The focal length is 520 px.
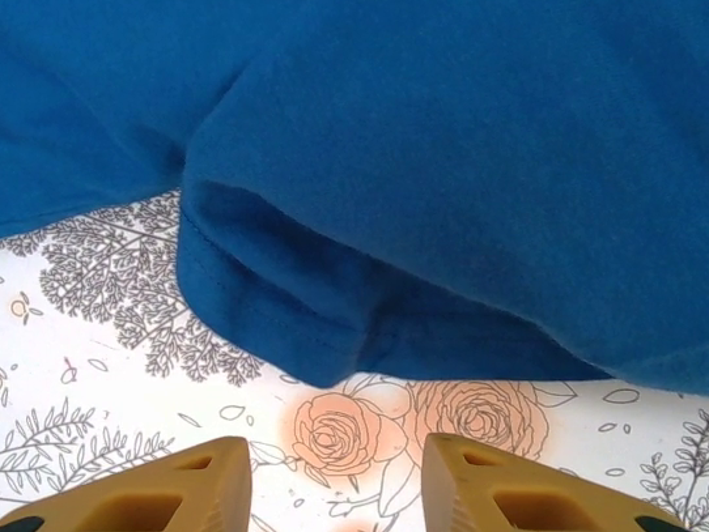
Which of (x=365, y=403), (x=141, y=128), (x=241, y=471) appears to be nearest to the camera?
(x=241, y=471)

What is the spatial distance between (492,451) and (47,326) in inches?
6.07

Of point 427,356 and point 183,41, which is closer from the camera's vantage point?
point 183,41

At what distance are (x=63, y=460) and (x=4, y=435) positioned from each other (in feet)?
0.081

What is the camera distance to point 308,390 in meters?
0.156

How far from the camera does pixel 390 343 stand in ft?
0.482

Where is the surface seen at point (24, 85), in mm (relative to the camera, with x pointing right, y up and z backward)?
(-93, 51, -141)

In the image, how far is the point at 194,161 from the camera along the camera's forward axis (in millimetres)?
118

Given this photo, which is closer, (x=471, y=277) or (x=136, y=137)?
(x=471, y=277)

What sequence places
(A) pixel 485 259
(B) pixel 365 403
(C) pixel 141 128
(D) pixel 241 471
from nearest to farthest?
1. (D) pixel 241 471
2. (A) pixel 485 259
3. (C) pixel 141 128
4. (B) pixel 365 403

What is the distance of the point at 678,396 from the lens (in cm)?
13.9

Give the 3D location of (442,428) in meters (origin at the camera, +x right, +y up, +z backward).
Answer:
(0.026, -0.047, -0.150)

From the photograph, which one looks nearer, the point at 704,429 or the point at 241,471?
the point at 241,471

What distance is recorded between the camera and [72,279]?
168 millimetres

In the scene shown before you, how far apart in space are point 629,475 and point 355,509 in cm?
7.8

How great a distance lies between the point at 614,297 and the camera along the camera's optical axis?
0.104 m

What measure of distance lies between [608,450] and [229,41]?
0.145 meters

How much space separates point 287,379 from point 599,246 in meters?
0.096

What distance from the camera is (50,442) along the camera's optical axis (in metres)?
0.173

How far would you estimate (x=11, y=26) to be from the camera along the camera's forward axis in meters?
0.133

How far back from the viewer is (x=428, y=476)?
91mm

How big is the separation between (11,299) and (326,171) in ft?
0.438

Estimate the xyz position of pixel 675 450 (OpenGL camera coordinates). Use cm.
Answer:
(8.6, -5.0, -14.0)
